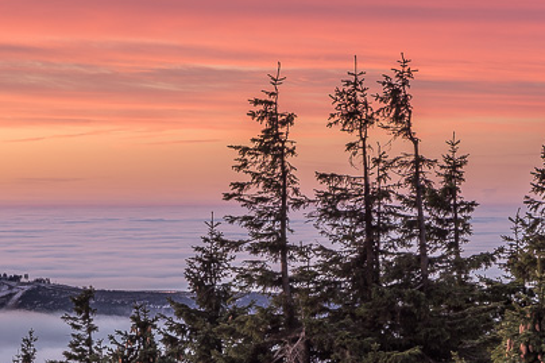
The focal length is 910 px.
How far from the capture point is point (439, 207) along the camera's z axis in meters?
25.8

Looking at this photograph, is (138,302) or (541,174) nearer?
(541,174)

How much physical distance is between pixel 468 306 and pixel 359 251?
3.46 metres

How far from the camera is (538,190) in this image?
27.4 meters

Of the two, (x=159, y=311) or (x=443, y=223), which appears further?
(x=159, y=311)

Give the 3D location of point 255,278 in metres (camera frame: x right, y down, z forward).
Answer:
(-0.48, 2.74, 25.55)

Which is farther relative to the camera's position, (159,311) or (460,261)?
(159,311)

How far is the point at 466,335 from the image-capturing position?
25.0 metres

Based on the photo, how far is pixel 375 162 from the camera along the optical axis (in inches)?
1008

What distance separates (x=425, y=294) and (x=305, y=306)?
10.8ft

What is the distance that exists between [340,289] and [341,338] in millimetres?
2199

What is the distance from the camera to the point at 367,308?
81.1 feet

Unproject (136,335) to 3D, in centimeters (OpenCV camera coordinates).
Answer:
(-476, 540, 3165)

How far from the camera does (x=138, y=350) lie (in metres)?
31.5

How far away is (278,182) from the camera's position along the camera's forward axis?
1015 inches

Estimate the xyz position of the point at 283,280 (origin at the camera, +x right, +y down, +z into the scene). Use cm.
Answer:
(31, 277, 2550)

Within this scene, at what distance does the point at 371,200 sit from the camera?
25.7m

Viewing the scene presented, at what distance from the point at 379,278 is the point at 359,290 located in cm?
67

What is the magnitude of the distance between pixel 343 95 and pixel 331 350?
7004 millimetres

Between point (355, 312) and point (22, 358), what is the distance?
36070 mm

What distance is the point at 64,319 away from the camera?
123 ft
